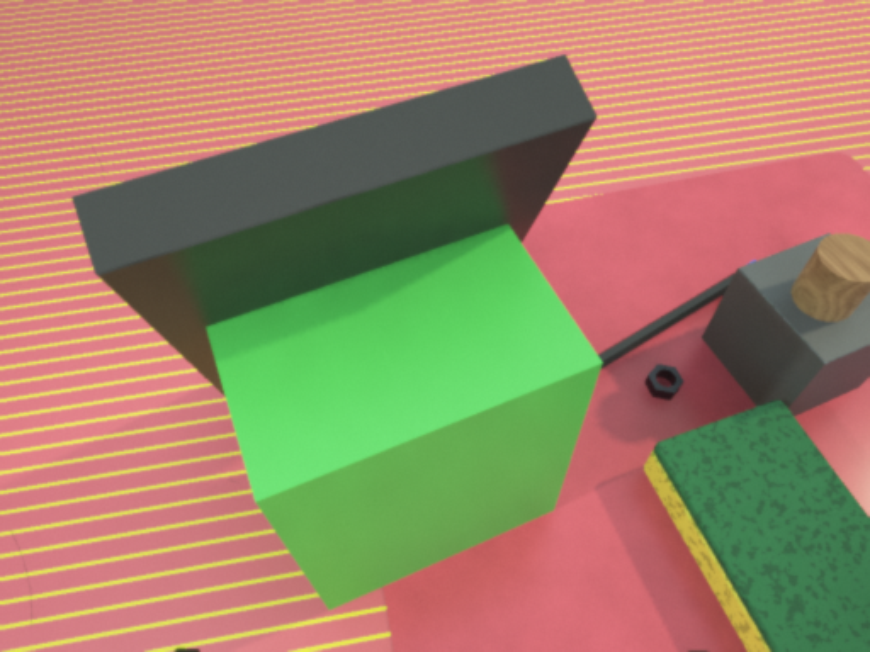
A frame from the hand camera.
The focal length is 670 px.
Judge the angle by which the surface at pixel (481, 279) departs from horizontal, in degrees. 0°
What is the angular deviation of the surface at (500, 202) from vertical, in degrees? 21°
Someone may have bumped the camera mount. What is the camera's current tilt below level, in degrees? 55°
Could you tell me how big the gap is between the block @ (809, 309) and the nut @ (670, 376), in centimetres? 2.9 centimeters
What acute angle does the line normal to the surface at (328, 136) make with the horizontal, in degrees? 69°
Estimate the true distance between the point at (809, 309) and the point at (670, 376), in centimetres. 7.6 centimeters
